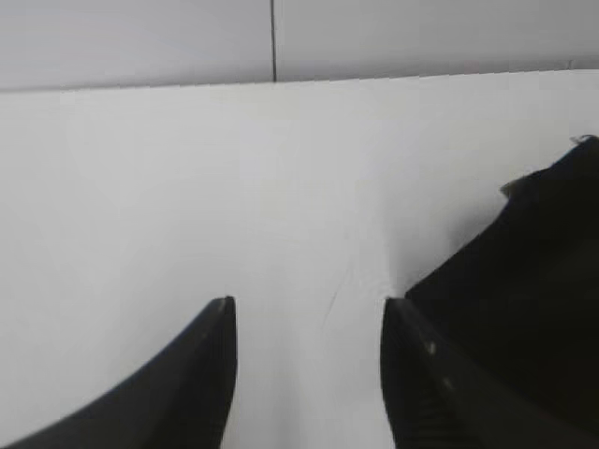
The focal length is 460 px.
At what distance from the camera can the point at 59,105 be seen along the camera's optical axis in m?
0.434

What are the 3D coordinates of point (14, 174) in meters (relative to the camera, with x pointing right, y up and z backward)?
(-0.236, 0.029, -0.385)

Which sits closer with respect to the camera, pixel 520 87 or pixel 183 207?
pixel 183 207

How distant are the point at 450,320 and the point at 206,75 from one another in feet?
1.109

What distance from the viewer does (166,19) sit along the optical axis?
41.6 cm

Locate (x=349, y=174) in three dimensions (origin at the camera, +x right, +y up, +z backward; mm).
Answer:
(43, 30, -399)

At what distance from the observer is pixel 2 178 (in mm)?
382

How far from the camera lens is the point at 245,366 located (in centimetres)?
30.2

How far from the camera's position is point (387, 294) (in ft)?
1.100

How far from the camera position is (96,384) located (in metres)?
0.291

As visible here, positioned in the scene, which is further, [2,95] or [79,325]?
[2,95]

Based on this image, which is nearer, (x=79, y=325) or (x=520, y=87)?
(x=79, y=325)

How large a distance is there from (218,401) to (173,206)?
11.33 inches

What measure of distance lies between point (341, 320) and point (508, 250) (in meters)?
0.140

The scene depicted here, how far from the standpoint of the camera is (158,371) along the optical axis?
0.269ft

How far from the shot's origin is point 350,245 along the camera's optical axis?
35.8 centimetres

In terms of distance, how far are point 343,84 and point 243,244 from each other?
0.211 m

